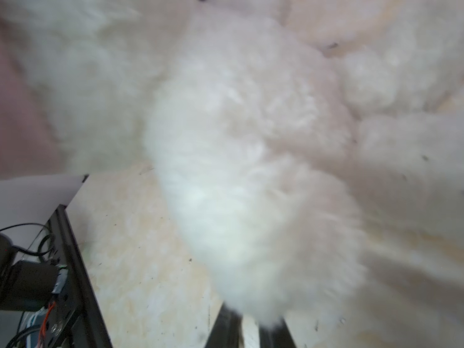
Q1. How far ahead of your fingertips is the white curly-furred plush teddy bear, counting only the way the gripper faces?
A1. 30 millimetres.

Q2. Need to align with the white curly-furred plush teddy bear: what's my horizontal and vertical correction?
A2. Left by 38 millimetres; up by 87 millimetres.

